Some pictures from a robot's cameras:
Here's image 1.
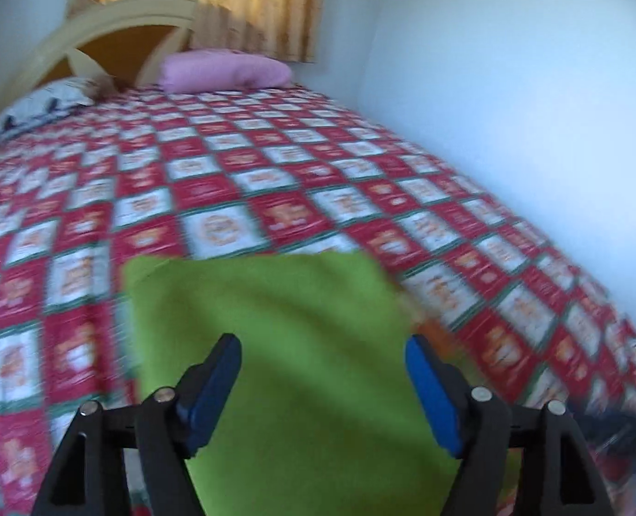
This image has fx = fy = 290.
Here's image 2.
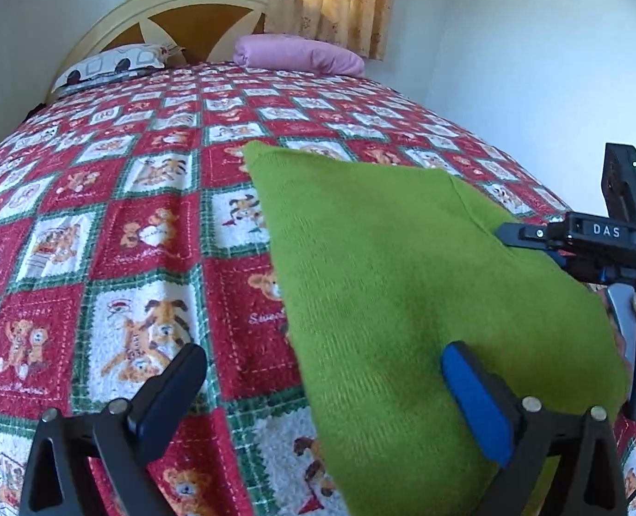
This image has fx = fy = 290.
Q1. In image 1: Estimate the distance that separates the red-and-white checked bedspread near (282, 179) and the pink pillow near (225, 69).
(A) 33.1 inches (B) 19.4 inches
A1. A

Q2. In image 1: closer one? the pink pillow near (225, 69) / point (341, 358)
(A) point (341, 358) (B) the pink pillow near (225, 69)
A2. A

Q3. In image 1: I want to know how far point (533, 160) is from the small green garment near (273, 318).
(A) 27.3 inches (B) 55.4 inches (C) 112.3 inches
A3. B

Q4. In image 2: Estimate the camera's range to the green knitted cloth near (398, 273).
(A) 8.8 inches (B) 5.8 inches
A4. B

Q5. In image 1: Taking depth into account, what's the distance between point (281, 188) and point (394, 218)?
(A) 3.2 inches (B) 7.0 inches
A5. B

